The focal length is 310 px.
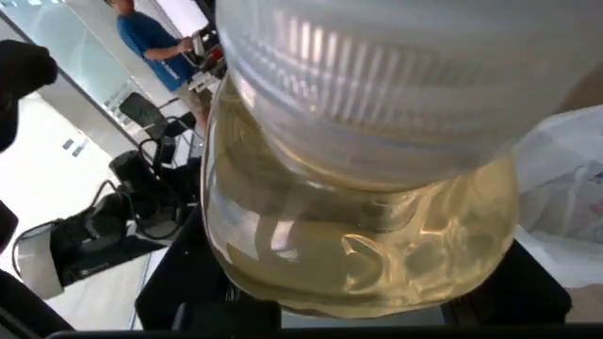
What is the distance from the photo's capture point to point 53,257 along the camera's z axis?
45.2 cm

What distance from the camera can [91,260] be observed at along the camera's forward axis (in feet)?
1.56

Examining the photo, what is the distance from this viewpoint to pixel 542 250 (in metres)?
0.34

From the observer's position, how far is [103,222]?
47.1 cm

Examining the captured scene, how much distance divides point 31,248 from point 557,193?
0.79 m

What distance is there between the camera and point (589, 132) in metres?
0.45

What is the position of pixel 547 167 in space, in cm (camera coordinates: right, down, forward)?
(39.7, -0.1, 47.9)

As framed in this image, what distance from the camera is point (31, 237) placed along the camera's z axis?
1.467ft

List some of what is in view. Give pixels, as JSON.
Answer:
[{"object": "bottle", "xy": [358, 188]}]

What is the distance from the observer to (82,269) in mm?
473

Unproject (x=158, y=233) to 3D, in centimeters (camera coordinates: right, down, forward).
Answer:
(-22.3, 10.4, 48.3)

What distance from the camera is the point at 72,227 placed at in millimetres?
470
